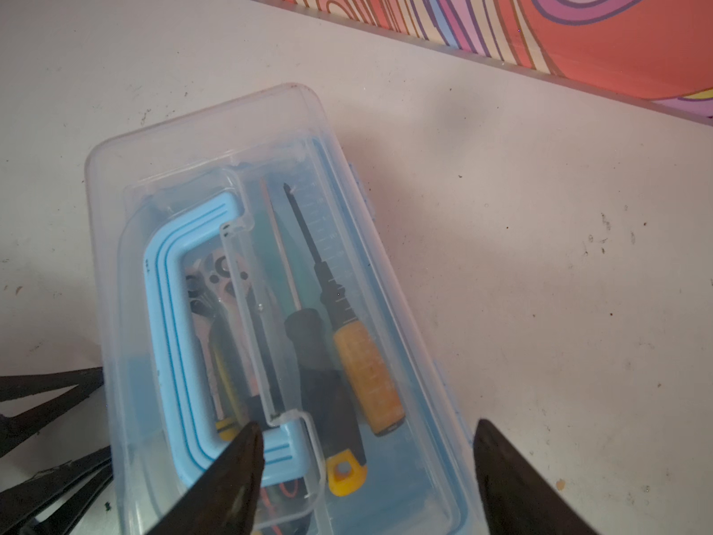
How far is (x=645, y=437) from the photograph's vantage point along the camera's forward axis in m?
0.230

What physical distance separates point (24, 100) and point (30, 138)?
59 millimetres

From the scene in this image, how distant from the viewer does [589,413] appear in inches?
9.32

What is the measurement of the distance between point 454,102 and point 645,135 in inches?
8.26

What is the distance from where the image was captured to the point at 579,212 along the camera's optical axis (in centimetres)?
29.4

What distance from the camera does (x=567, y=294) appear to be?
10.56 inches

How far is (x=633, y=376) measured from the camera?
24.5cm

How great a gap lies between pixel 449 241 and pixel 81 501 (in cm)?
32.9

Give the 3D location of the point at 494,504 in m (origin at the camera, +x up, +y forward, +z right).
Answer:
(-0.059, 0.080, 0.037)

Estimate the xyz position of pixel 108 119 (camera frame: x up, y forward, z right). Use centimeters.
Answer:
(15.6, 34.4, -27.9)

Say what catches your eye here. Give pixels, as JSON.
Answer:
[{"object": "clear lid", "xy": [211, 138]}]

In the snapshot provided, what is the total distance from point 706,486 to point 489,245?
22.9cm

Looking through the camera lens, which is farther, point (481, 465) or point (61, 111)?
point (61, 111)

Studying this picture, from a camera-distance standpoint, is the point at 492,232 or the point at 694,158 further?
the point at 694,158

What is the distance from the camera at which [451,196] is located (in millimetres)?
303

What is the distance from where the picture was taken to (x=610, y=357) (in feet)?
0.819

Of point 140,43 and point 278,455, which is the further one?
point 140,43

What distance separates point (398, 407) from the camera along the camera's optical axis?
15.4 centimetres
